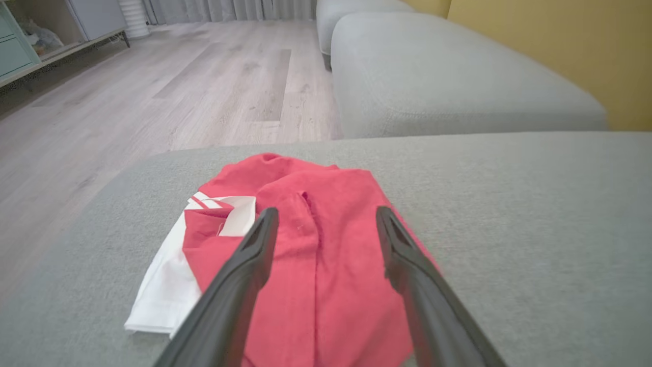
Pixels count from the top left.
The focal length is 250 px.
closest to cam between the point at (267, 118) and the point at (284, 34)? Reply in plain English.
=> The point at (267, 118).
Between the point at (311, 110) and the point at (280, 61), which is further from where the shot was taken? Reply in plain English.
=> The point at (280, 61) sits farther back.
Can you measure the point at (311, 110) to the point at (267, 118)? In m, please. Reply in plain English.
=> The distance is about 0.219 m.
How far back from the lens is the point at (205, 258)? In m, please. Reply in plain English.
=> 0.164 m, roughly.
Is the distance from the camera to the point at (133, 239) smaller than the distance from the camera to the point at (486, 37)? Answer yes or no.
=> Yes
